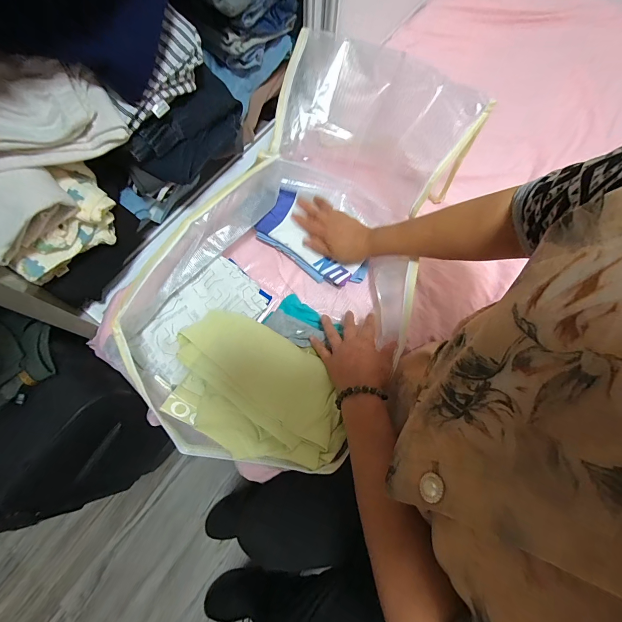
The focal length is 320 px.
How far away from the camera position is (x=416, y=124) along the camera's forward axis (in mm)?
476

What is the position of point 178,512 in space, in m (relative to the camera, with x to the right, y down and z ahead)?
(-0.389, 0.593, 0.928)

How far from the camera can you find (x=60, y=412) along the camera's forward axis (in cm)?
42.0

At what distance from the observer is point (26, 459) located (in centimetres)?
40.1

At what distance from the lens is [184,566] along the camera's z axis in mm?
876

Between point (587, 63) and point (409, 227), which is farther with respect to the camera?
point (587, 63)

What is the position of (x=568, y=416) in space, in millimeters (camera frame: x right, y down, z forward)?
(146, 60, 179)

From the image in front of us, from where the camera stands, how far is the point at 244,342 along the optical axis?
0.46 meters

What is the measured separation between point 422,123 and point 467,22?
64.5 cm

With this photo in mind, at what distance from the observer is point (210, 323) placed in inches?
19.06

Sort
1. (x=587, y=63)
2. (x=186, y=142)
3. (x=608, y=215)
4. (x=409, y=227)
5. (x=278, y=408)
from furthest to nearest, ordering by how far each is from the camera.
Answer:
(x=587, y=63), (x=186, y=142), (x=409, y=227), (x=278, y=408), (x=608, y=215)

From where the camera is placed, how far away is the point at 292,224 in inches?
22.69

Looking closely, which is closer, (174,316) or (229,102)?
(174,316)

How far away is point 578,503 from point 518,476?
0.03m

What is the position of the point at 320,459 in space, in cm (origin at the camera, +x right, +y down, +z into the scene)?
(1.2, 18.7, 39.8)

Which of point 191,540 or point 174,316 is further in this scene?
point 191,540

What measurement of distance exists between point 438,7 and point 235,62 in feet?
2.01

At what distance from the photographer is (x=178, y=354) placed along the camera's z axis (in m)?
0.46

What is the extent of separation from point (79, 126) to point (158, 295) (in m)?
0.24

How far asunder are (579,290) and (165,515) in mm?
1125

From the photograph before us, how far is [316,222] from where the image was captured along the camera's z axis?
1.833ft

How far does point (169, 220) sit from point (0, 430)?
0.42 meters

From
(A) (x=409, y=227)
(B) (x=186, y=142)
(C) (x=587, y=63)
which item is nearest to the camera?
(A) (x=409, y=227)
